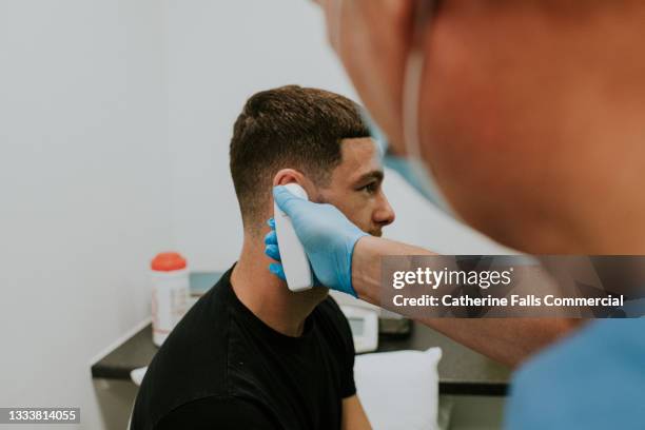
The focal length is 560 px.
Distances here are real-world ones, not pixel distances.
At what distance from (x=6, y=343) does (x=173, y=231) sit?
571 millimetres

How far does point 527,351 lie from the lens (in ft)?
1.99

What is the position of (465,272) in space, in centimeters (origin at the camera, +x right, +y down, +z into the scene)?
(10, 4, 40)

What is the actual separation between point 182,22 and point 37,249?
1.96 ft

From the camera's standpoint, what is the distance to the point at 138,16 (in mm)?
1390

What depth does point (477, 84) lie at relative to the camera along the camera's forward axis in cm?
20

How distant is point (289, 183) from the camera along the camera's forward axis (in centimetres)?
89

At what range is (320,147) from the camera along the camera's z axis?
94 cm

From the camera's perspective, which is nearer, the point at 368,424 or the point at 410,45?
the point at 410,45

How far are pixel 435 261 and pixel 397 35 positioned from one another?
24 cm

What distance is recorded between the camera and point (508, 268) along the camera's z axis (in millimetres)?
384

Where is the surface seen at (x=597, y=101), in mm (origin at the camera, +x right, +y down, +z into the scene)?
(101, -41, 203)

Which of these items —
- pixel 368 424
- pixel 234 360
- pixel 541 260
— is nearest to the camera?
pixel 541 260

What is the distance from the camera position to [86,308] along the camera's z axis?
1.36 metres

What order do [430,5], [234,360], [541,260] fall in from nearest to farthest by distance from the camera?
[430,5], [541,260], [234,360]

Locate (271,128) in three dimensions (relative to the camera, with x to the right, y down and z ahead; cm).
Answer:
(-9, -15, 94)

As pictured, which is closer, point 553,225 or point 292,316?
point 553,225

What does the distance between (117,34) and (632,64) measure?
4.58ft

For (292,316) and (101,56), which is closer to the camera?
(292,316)

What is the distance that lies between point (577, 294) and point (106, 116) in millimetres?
1280

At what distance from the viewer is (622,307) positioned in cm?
28

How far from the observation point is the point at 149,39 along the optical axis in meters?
1.38

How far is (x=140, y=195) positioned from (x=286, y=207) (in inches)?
31.5
